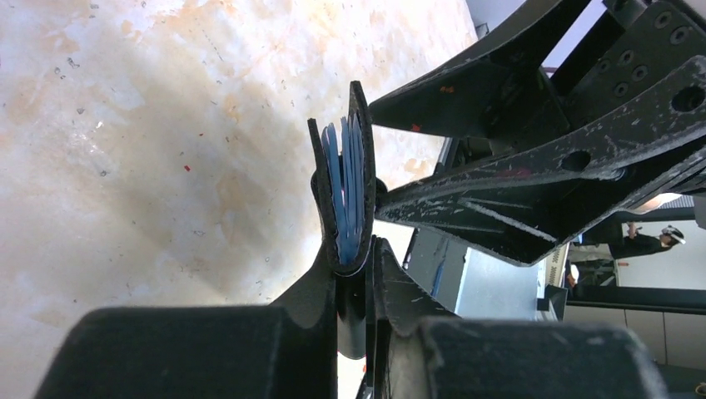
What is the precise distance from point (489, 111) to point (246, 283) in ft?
0.544

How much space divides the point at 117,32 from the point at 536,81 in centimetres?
19.7

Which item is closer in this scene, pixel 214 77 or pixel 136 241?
pixel 136 241

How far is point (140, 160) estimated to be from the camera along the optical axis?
0.161 metres

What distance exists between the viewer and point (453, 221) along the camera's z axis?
166mm

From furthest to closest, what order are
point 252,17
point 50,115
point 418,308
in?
point 252,17 > point 50,115 > point 418,308

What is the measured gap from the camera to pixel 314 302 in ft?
0.280

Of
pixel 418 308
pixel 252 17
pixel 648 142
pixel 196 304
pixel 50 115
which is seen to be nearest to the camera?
pixel 418 308

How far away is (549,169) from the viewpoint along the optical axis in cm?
12.7

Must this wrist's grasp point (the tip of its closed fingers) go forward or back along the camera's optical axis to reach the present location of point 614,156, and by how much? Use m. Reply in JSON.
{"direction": "back", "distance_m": 0.034}

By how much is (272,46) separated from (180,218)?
0.417 ft

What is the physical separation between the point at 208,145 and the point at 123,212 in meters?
0.054

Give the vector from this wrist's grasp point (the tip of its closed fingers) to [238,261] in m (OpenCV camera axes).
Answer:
(-0.066, 0.015, 0.048)

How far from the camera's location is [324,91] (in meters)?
0.271

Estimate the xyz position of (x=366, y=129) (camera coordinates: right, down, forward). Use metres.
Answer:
(0.003, -0.025, 0.125)

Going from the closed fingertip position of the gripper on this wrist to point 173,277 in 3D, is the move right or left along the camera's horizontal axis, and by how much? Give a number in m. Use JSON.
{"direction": "left", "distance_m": 0.087}

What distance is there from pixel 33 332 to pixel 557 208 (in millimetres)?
209

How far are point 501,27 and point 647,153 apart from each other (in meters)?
0.097

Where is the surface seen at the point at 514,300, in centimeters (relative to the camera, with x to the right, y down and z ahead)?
(27.9, 18.2, 64.3)

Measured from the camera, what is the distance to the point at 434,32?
0.463 m

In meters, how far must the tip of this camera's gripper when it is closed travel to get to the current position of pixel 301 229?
0.097

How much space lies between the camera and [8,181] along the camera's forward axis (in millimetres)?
125

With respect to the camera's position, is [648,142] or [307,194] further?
[307,194]

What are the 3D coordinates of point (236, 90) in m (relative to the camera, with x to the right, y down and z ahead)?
(-0.070, -0.063, 0.207)

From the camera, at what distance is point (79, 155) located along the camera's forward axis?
0.466ft

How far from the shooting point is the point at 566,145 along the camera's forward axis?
0.127m

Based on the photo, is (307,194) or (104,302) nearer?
(104,302)
